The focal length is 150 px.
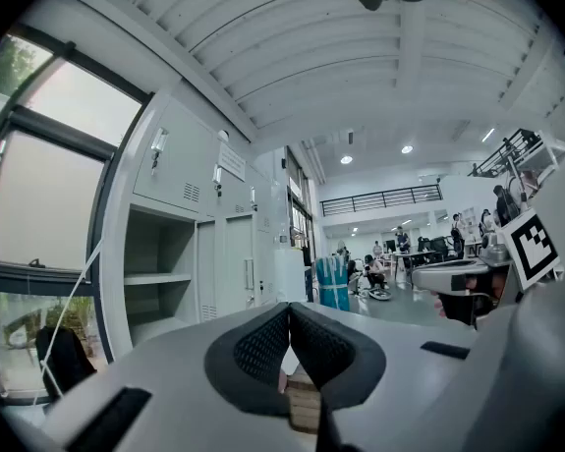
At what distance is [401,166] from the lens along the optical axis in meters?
4.92

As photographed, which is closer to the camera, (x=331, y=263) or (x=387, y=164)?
(x=331, y=263)

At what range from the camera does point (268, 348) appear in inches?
2.92

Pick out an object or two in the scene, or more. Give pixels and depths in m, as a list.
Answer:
- door (228, 265): 0.464 m

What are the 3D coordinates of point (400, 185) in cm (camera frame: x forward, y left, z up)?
(491.1, -472.1, 167.7)

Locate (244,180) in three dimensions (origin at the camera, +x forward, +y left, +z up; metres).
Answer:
(0.849, 0.227, 0.272)

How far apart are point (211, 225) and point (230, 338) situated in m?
0.51

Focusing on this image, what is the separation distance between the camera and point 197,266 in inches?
19.52

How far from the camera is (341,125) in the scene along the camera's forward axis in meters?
1.41

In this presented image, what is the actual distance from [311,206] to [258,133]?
4262 mm

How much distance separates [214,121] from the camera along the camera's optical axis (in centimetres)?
125.1

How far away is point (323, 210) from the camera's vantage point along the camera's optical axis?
19.290 feet

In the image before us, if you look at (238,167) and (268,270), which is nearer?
(238,167)

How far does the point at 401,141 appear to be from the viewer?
13.038 feet

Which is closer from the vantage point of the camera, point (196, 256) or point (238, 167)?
point (196, 256)

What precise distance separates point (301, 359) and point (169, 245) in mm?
788

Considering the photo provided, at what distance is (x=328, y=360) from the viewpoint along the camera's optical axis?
6.1 cm

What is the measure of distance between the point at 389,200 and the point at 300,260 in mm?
5642
